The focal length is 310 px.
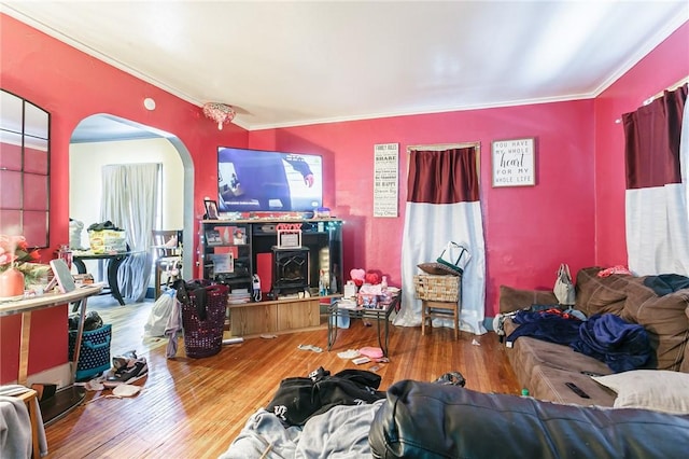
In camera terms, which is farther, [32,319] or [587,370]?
[32,319]

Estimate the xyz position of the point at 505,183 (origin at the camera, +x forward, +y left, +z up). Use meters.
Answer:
(3.48, -1.83, 0.52)

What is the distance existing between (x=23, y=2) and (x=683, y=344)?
4.29m

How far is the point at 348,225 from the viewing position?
13.5 feet

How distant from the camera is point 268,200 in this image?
12.3 ft

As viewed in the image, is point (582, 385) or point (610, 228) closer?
point (582, 385)

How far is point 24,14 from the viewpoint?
2002 mm

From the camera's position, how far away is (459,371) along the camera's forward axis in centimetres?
256

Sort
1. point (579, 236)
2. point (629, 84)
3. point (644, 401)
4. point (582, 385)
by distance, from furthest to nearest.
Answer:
point (579, 236), point (629, 84), point (582, 385), point (644, 401)

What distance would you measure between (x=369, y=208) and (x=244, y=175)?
159 centimetres

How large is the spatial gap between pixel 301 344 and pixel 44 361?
196 centimetres

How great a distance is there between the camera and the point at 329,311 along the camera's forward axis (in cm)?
304

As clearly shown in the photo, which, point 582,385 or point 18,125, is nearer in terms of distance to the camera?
point 582,385

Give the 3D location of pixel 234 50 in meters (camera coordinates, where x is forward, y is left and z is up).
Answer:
(2.43, 0.87, 1.42)

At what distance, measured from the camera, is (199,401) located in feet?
6.97

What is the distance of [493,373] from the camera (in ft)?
8.25

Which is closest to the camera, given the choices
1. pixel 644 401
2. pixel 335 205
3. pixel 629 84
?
pixel 644 401

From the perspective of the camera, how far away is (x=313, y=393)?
129 centimetres

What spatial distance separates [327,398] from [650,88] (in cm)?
315

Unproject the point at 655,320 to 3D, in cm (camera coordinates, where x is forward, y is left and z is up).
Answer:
(174, -176, -52)

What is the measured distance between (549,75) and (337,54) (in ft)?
6.48

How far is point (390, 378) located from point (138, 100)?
3.28m

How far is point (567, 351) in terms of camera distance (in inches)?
79.3
